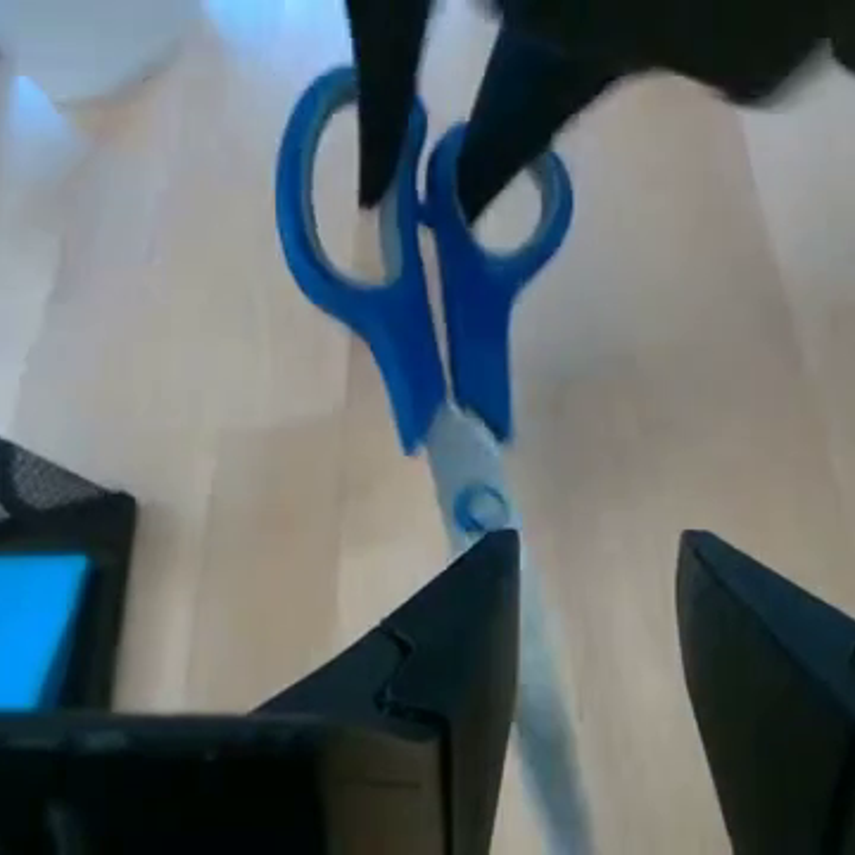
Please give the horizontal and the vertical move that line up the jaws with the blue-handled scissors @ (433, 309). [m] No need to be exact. Needs 0.03 m to the left and 0.02 m up to point at the blue-handled scissors @ (433, 309).
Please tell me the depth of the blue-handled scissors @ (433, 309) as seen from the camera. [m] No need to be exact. Around 0.18 m.
